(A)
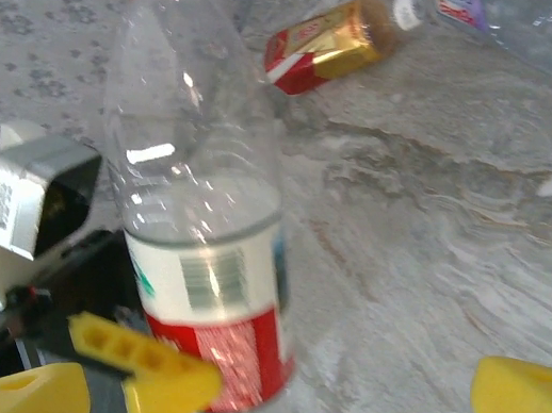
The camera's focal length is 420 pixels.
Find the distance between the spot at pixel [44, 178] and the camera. approx. 6.1 in
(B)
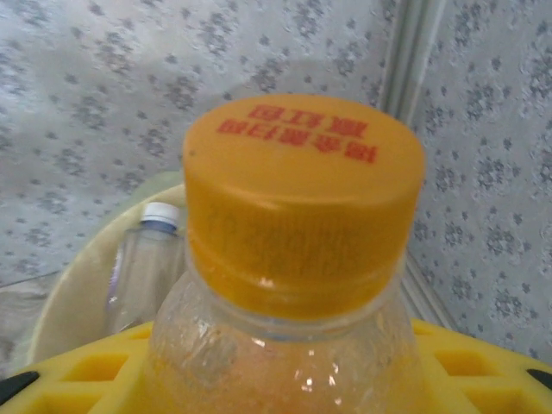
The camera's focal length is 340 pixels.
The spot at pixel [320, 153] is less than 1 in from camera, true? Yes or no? no
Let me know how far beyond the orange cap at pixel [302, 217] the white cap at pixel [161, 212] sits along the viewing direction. approx. 9.7 in
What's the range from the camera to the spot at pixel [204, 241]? approx. 2.4 in
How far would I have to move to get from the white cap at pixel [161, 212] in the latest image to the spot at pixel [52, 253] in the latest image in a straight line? approx. 16.2 in
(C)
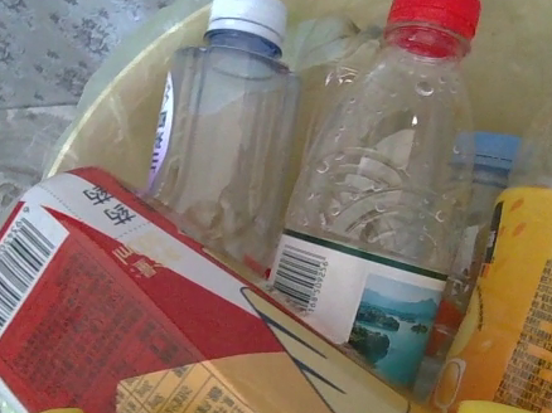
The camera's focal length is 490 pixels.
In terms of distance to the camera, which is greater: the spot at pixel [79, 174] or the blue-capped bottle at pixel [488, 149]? the blue-capped bottle at pixel [488, 149]
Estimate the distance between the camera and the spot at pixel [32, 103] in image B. approx. 15.5 in
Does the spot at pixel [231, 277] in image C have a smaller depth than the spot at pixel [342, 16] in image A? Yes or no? yes
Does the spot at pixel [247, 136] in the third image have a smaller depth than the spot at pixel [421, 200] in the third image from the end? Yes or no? yes
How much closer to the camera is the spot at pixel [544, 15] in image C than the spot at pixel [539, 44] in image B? 2.9 in
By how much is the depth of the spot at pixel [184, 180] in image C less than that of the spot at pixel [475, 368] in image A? 4.2 in
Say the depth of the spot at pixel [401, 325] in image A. approx. 13.5 in
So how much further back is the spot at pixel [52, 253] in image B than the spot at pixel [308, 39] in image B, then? approx. 5.9 in
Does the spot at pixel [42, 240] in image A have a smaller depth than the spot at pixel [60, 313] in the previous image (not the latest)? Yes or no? yes
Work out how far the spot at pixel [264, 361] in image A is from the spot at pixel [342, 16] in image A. approx. 14.3 in
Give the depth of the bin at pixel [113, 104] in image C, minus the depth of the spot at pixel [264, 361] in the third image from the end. 1.2 in
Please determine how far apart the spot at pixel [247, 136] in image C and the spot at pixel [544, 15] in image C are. approx. 5.9 in
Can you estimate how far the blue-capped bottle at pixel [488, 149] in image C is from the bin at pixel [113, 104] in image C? approx. 6.1 in
